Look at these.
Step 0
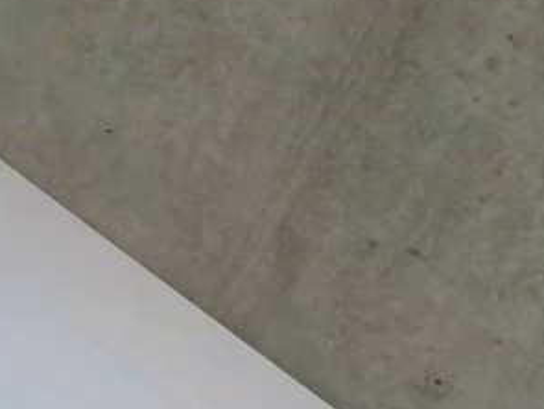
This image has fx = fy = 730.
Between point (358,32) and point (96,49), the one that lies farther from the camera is point (96,49).
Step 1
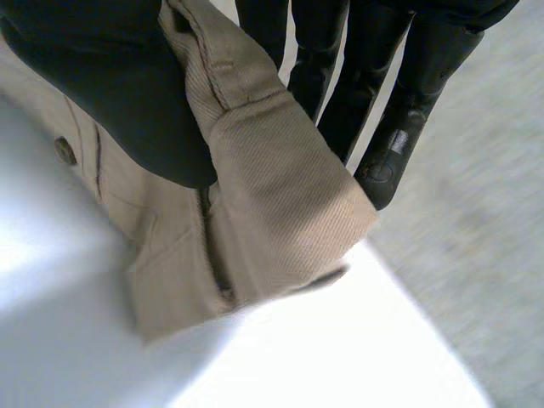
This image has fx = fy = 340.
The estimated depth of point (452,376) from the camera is 48 cm.
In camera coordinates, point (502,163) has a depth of 48 cm.
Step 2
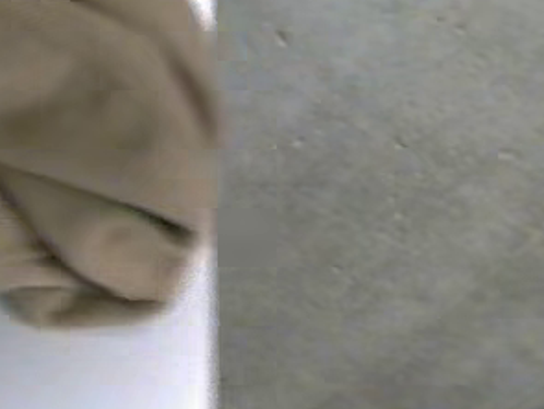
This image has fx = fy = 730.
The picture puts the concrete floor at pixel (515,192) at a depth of 74 cm.
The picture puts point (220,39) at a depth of 60 cm.
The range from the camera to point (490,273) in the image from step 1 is 51 cm.
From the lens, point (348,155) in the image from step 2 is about 69 cm away.
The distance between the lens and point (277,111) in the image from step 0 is 72 cm.
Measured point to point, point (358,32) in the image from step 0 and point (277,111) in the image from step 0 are 11 cm apart.
